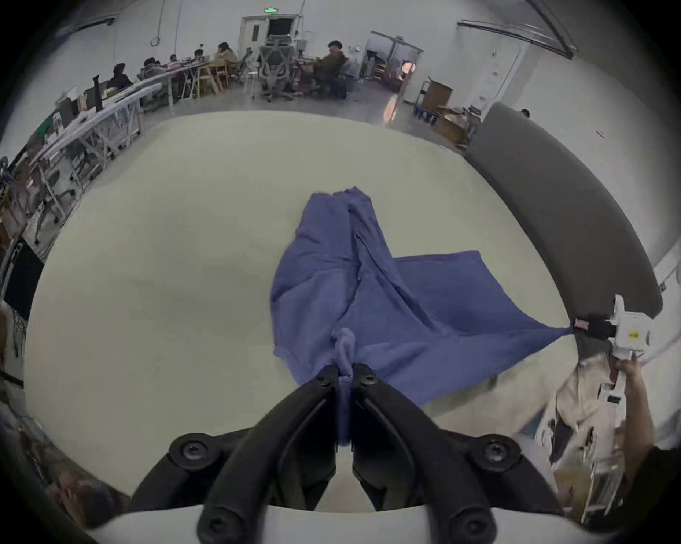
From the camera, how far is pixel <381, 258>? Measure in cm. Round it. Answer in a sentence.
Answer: Pixel <381, 258> is at a depth of 42 cm.
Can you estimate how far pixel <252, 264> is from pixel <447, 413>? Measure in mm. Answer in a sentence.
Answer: In the real scene, pixel <447, 413> and pixel <252, 264> are separated by 450 mm, point to point.
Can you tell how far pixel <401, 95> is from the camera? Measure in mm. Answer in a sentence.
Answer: Looking through the camera, pixel <401, 95> is about 5127 mm away.
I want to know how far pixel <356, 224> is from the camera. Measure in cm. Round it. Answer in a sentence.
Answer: The estimated depth of pixel <356, 224> from the camera is 45 cm.
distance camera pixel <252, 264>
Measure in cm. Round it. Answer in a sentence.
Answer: Relative to the camera, pixel <252, 264> sits at a depth of 36 cm.
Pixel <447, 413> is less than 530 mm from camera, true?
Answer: Yes
